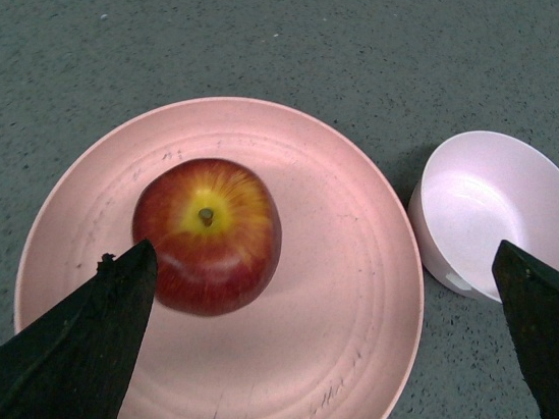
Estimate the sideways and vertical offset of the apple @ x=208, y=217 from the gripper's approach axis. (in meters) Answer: left by 0.045, down by 0.042
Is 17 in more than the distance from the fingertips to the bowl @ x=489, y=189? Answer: yes
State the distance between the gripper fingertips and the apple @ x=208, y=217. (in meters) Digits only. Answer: 0.097
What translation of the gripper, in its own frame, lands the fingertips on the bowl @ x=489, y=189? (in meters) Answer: right by 0.149, down by 0.095, forward by 0.187
